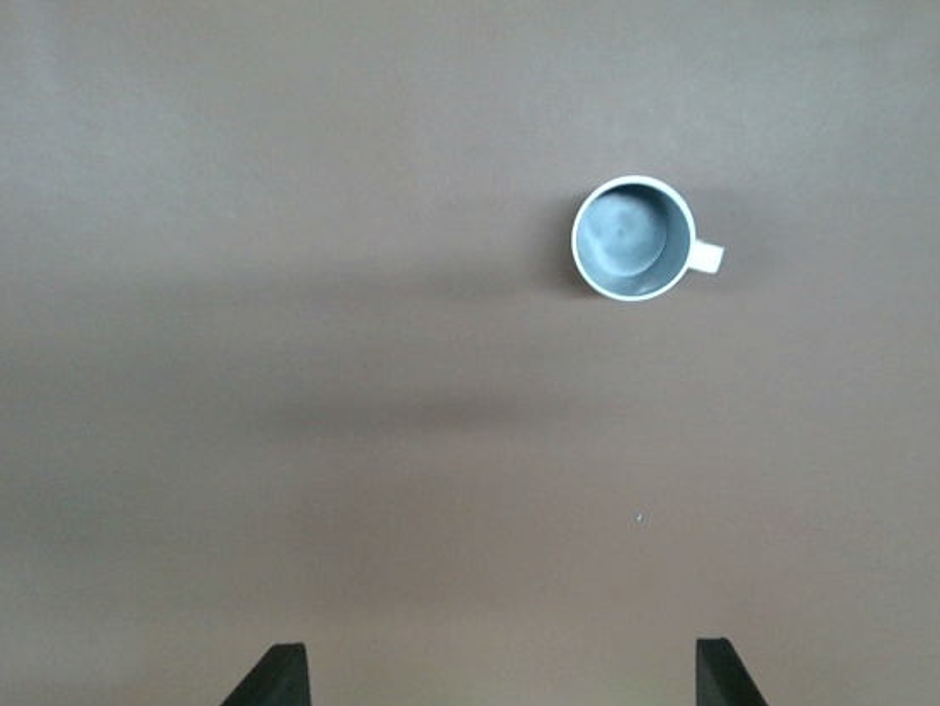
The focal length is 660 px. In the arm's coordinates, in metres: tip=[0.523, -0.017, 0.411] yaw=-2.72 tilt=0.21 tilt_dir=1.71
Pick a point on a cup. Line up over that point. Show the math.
Cup: pixel (636, 245)
Going straight down, the gripper lands at: (558, 326)
Error right in the picture ≈ 0.064 m
Error up in the picture ≈ 0.067 m
Picture right, in the arm's axes = (cos(yaw), sin(yaw)) = (cos(-2.72), sin(-2.72)) = (-0.912, -0.409)
Picture up, in the arm's axes = (-sin(yaw), cos(yaw)) = (0.409, -0.912)
Move = error right · picture right + error up · picture up = 0.064 · (-0.912, -0.409) + 0.067 · (0.409, -0.912) = (-0.031, -0.087) m
Goal = tip + move = (0.523, -0.017) + (-0.031, -0.087) = (0.492, -0.104) m
Length of the move = √((-0.031)² + (-0.087)²) = 0.092 m
Lined up to begin with (within 0.02 m)? 0.092 ≥ 0.02, so no
